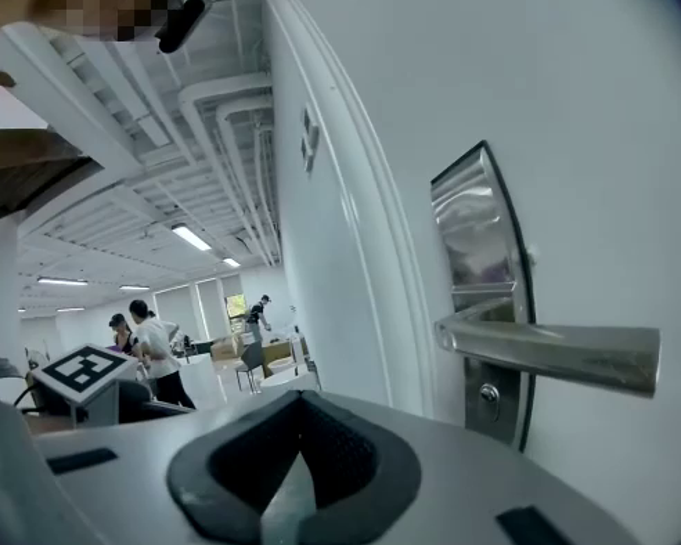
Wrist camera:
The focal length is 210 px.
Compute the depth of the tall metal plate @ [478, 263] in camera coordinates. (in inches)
6.1 in
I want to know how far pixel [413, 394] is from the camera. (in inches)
10.8 in
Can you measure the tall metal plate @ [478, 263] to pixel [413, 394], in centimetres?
21.8 cm
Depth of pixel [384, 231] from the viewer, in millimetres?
285 mm
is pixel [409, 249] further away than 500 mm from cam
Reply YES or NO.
NO
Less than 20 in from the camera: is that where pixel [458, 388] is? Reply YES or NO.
YES
